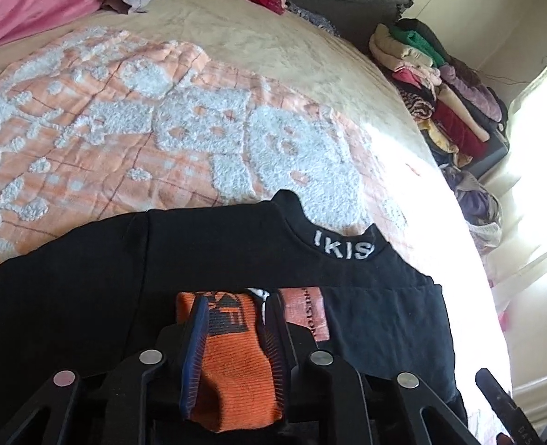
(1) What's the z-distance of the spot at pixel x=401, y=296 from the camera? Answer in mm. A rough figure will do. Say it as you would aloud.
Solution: two hundred ninety-one millimetres
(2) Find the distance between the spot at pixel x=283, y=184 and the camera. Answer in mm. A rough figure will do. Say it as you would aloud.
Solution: three hundred nine millimetres
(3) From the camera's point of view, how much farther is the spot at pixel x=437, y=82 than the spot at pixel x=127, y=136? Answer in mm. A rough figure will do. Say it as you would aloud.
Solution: one thousand eighty-two millimetres
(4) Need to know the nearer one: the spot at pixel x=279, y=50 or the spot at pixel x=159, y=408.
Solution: the spot at pixel x=159, y=408
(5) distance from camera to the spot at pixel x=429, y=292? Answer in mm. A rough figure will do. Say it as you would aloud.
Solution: three hundred twenty-one millimetres
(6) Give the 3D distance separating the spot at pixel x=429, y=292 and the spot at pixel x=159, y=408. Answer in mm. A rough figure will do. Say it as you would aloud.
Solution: three hundred fifty-one millimetres
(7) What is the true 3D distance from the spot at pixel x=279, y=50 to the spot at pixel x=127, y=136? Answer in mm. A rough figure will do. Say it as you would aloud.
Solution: five hundred fifty-four millimetres
